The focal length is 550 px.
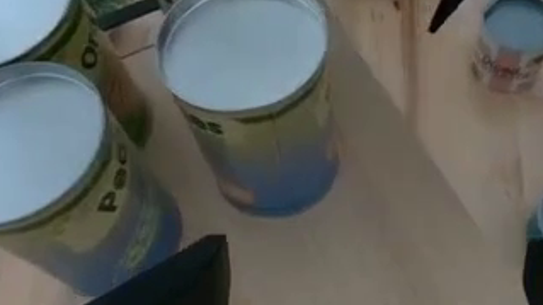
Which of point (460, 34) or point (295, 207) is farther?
point (460, 34)

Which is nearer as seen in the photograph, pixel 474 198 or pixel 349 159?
pixel 349 159

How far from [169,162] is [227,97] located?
11.6 centimetres

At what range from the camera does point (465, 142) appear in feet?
1.482

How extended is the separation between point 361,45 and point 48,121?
363 mm

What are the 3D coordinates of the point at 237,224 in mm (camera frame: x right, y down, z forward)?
(-16, 37, 286)

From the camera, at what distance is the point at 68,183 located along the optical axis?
0.644ft

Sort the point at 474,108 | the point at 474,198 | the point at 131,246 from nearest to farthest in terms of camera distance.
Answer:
the point at 131,246
the point at 474,198
the point at 474,108

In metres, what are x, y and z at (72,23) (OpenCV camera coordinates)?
(-0.082, -0.054, 0.242)

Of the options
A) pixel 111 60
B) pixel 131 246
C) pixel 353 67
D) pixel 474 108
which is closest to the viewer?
pixel 131 246

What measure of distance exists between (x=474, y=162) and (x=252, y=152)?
27.8 cm

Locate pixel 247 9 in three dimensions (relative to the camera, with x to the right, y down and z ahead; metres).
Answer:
(-0.009, -0.057, 0.227)

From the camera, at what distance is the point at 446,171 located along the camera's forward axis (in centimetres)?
44.1

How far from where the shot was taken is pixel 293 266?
0.270 meters

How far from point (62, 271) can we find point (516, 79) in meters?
0.381

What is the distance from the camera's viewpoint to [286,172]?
0.814 feet

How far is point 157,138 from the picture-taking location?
32.0cm

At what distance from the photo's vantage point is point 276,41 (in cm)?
21.7

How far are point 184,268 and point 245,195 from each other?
17.7 cm

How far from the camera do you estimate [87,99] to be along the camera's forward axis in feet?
0.699

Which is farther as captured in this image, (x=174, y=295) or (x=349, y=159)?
(x=349, y=159)

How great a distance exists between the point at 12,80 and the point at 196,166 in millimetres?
108

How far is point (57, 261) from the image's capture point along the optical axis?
22.8 centimetres
